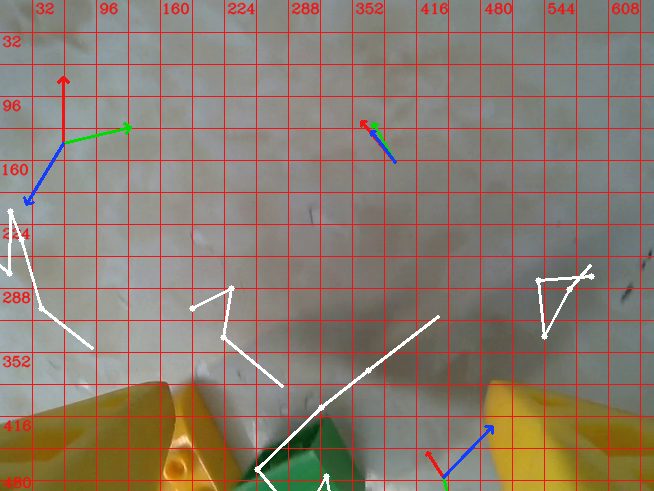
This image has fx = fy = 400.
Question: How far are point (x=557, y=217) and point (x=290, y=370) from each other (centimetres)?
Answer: 11.6 cm.

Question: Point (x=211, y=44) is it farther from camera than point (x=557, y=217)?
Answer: Yes.

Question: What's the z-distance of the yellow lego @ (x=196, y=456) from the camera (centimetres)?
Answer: 14.1 cm.

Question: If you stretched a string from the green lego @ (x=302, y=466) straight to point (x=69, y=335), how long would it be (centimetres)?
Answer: 11.9 cm.

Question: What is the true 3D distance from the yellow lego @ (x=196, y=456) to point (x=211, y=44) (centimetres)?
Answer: 16.6 cm.

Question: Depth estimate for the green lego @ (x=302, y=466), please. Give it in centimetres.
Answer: 12.4 cm.

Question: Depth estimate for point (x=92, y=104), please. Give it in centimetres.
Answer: 18.1 cm.

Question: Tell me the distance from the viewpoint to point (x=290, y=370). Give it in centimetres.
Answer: 15.8 cm.

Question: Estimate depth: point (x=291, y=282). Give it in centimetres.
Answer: 16.1 cm.

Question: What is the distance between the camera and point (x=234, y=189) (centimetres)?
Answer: 16.7 cm.

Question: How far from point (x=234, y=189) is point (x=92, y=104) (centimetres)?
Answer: 8.1 cm.

